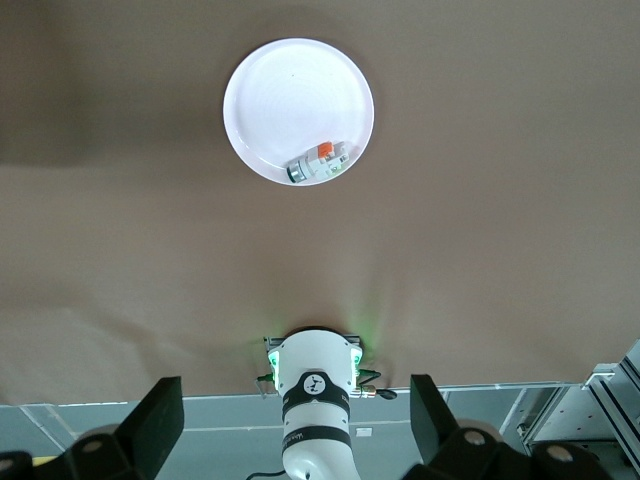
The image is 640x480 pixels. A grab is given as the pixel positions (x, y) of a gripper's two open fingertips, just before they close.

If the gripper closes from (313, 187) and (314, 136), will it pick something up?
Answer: Yes

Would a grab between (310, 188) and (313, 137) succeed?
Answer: Yes

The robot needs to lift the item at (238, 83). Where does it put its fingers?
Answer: [[304, 193], [306, 133]]

